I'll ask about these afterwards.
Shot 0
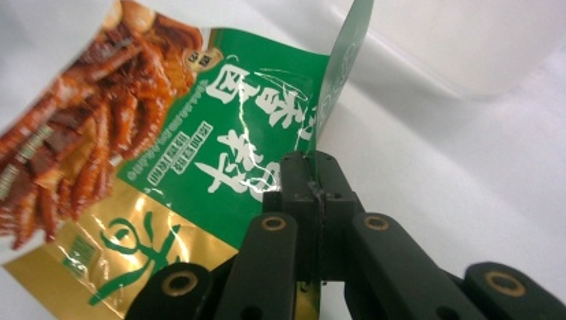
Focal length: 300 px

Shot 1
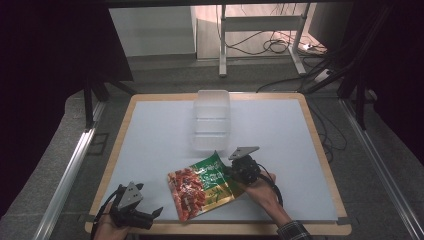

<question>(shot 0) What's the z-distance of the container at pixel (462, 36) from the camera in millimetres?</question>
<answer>153</answer>
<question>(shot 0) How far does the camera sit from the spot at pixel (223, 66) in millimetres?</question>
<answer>165</answer>
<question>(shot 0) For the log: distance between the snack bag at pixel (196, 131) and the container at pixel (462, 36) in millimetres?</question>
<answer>144</answer>
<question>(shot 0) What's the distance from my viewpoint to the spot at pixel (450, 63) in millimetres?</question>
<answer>160</answer>
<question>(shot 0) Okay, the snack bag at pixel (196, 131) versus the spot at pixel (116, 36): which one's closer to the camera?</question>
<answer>snack bag at pixel (196, 131)</answer>
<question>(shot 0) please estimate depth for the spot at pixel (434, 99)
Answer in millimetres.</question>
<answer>161</answer>
